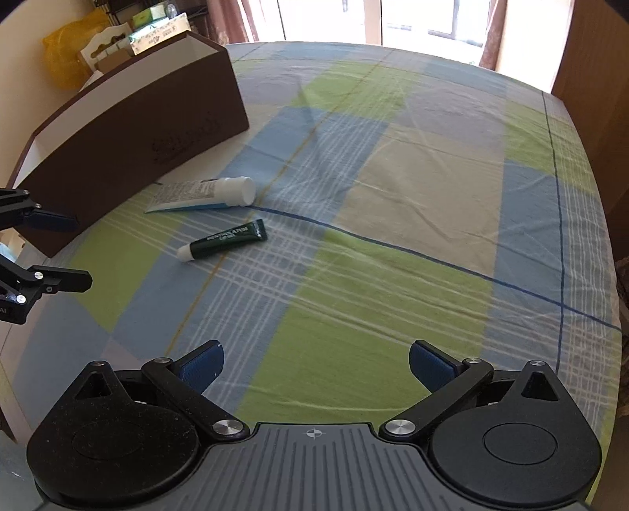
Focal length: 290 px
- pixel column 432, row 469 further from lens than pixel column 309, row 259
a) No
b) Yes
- a) No
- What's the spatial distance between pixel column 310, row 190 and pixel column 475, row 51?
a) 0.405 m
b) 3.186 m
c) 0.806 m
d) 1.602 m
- d) 1.602 m
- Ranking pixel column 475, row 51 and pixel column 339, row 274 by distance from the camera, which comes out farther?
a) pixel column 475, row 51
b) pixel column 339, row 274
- a) pixel column 475, row 51
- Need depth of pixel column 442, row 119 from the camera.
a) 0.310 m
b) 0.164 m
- a) 0.310 m
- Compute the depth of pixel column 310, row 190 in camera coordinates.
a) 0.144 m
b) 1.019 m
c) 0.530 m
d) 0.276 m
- d) 0.276 m
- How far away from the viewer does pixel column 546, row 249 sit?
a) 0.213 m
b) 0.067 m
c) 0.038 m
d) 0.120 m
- a) 0.213 m
